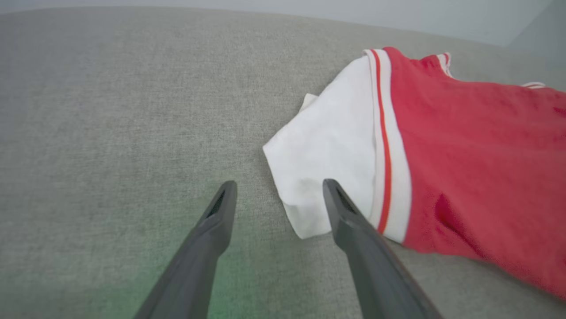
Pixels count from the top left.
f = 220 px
Prompt: From where the camera is, is the spot at (338, 37) the more distant one compared to the spot at (97, 125)? True or false?
Response: True

Prompt: From where the camera is, is the spot at (55, 123) the more distant one compared to the spot at (218, 298)? True or false?
Response: True

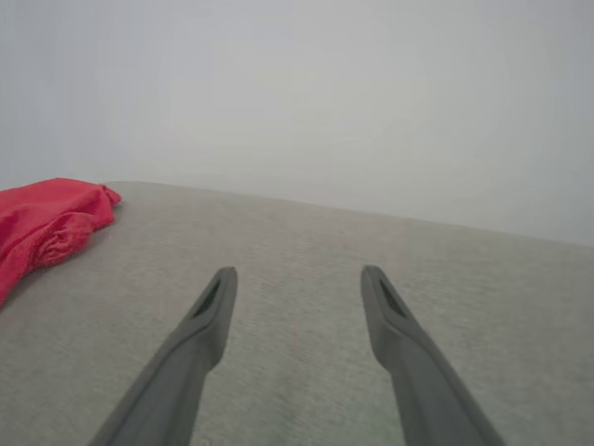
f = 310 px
Prompt: From where the camera is, is the spot at (352, 103) the more distant one compared to the spot at (554, 41)? True or false?
Response: True

Prompt: From where the camera is, is the spot at (30, 23) the more distant one compared to the spot at (213, 319)? True or false?
Response: True

